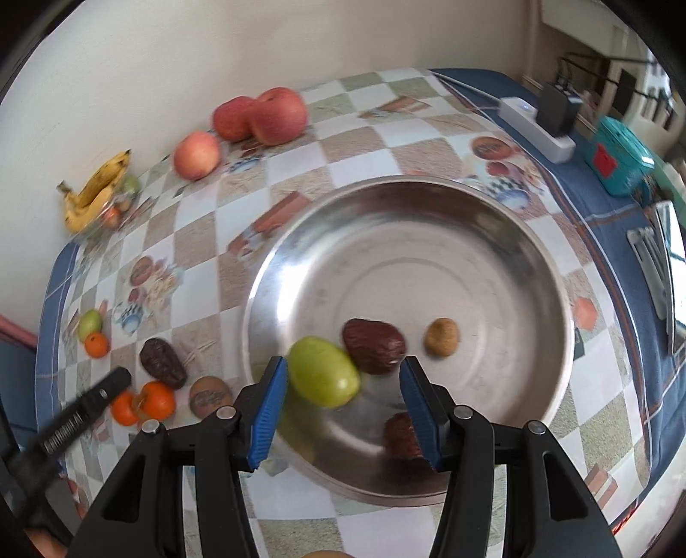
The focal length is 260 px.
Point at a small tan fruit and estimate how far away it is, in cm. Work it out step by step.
Location: (442, 337)
Edge pixels: (441, 317), (441, 359)
Span in the image = 359 - 317 = 42 px
True span ≈ 2.6 cm
Depth = focal length * true span / span in the image = 260 * 2.6 / 42 = 16.1 cm
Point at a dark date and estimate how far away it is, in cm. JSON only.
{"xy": [374, 346], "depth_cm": 15.4}
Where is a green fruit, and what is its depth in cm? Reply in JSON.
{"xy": [324, 371], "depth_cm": 14.7}
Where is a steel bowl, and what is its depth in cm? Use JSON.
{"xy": [493, 241], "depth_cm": 17.7}
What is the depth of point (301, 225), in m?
0.194
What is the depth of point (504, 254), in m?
0.173
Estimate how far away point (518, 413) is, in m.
0.131
